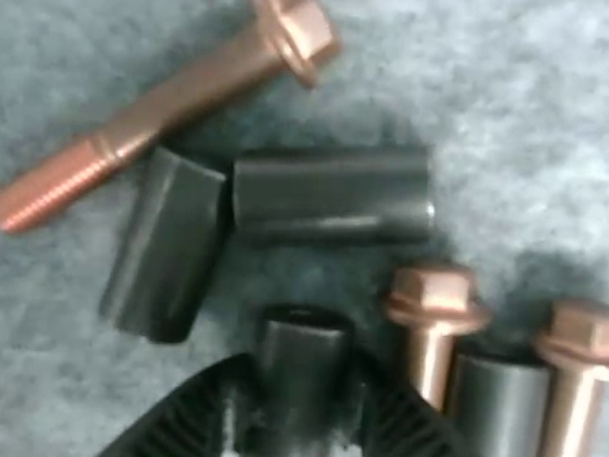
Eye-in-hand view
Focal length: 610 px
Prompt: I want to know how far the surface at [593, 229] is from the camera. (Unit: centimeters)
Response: 11.0 cm.

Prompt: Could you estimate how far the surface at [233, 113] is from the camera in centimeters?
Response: 11.6 cm.

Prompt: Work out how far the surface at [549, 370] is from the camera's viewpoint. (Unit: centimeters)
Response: 10.5 cm.

